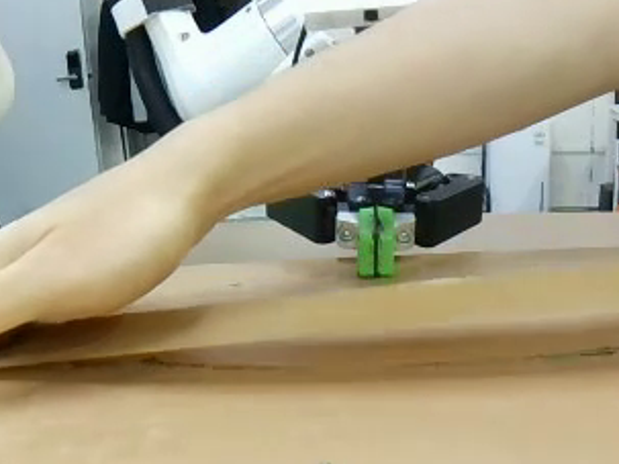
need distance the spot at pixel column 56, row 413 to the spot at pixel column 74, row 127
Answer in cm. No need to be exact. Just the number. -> 374
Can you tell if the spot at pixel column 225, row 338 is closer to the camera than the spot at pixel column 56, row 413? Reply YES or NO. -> NO
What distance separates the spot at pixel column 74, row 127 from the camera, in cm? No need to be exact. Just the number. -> 372
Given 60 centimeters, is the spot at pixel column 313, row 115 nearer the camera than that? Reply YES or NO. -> YES
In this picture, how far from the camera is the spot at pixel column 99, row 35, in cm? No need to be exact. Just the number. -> 364
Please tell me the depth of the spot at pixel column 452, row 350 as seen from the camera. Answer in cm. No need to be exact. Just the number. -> 25
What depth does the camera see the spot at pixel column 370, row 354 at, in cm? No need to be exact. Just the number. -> 25
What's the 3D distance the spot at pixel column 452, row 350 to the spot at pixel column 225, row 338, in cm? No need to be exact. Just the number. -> 8
